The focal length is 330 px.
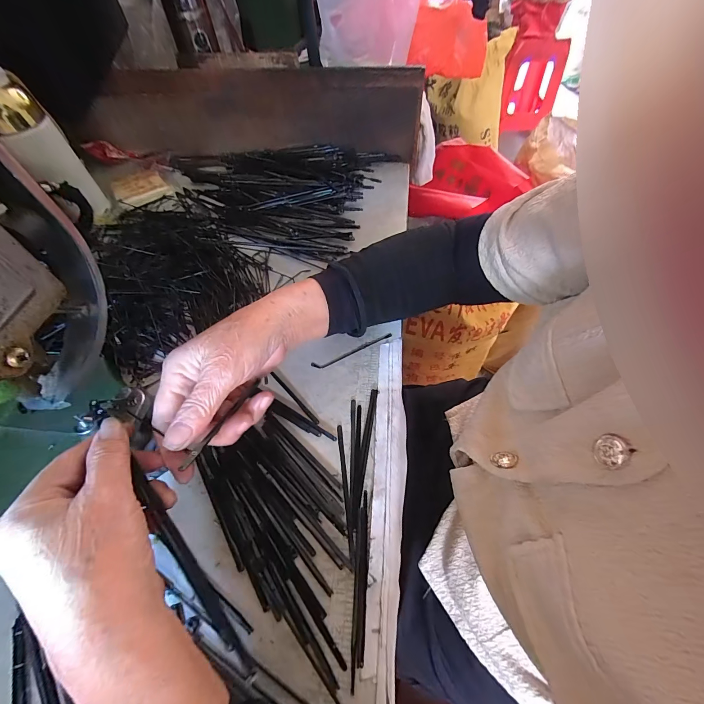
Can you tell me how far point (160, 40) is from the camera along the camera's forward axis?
52.5 centimetres

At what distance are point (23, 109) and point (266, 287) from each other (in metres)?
0.34

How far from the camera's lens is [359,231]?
43.3cm

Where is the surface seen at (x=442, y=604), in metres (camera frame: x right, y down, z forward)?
(0.087, 0.241, 0.311)

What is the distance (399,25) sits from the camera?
46.3 cm

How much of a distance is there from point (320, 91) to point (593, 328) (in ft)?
1.61

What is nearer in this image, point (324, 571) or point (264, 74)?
point (324, 571)

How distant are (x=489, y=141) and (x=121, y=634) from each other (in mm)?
1735

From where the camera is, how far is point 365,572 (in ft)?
0.73

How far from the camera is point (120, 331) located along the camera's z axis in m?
0.33

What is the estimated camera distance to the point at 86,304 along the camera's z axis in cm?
22.2

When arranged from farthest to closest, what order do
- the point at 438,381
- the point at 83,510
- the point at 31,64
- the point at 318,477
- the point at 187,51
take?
the point at 438,381
the point at 187,51
the point at 31,64
the point at 318,477
the point at 83,510

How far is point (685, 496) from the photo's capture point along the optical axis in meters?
0.14

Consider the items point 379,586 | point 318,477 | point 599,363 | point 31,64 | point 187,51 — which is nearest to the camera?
point 599,363

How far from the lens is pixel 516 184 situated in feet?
2.23

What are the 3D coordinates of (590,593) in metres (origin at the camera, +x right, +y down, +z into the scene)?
(0.116, 0.117, 0.158)

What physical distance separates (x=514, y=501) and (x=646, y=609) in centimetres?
8.2

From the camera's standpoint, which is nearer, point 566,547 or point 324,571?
point 566,547

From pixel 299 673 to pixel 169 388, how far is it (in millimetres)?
193

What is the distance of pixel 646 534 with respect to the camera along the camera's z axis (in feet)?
0.50

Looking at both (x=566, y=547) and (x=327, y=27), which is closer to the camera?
(x=566, y=547)

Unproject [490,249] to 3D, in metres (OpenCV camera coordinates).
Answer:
(0.117, -0.087, 0.275)

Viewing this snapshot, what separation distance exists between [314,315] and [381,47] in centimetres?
48.7
